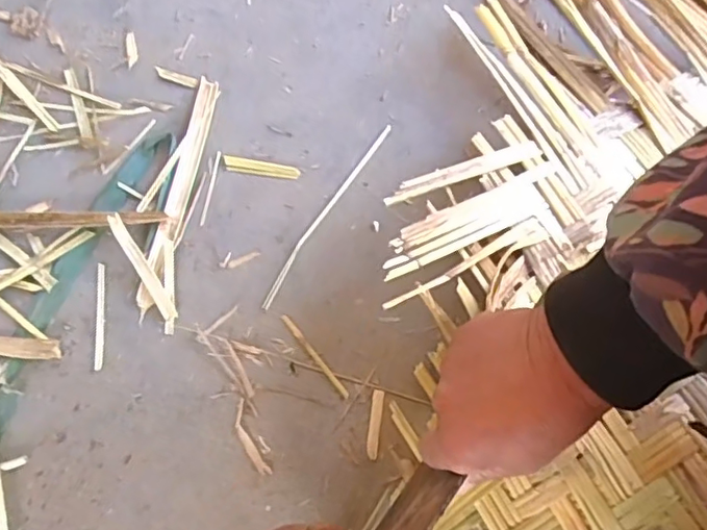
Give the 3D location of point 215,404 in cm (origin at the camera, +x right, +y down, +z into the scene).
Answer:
(-11.1, 11.2, 49.7)

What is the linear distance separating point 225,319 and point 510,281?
0.783 ft

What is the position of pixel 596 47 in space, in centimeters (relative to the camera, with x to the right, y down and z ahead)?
(24.1, -21.6, 61.5)

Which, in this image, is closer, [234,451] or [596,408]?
[596,408]

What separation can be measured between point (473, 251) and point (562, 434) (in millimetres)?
221

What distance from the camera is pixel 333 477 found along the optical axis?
1.563 feet

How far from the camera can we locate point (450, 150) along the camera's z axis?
0.586 meters

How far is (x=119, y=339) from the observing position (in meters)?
0.520

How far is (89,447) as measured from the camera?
48.6 centimetres

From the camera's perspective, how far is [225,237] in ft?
1.826

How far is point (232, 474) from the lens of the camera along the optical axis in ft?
1.563

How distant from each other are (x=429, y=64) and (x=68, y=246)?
0.391 meters

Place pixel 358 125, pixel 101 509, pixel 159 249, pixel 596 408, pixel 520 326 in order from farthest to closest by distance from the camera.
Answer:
pixel 358 125
pixel 159 249
pixel 101 509
pixel 520 326
pixel 596 408

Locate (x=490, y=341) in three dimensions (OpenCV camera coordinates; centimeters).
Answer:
(7.5, 4.1, 33.5)

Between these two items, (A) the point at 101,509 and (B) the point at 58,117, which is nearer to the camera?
(A) the point at 101,509

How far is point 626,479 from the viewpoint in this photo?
45.6 cm

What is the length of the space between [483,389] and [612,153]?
0.341 meters

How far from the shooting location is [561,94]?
1.942 feet

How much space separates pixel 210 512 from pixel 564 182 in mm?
401

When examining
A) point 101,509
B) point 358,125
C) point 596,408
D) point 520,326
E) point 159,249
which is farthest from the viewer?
point 358,125

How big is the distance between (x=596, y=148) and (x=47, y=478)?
21.22 inches

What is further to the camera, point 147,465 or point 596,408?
point 147,465

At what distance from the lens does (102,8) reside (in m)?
0.671
